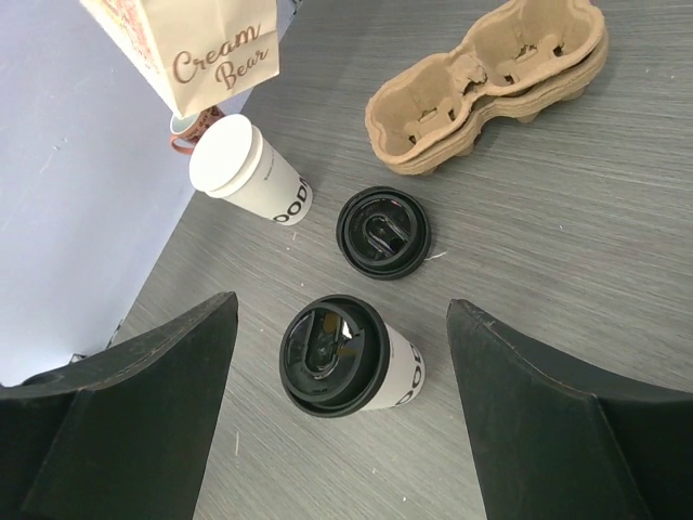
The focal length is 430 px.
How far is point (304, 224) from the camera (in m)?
0.518
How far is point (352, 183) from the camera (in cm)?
50.0
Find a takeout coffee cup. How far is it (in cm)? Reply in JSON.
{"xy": [188, 129], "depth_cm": 57.3}
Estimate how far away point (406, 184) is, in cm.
45.8
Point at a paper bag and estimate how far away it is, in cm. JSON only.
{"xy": [200, 51], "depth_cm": 35.2}
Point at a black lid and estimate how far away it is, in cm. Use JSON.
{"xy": [383, 228], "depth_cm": 40.5}
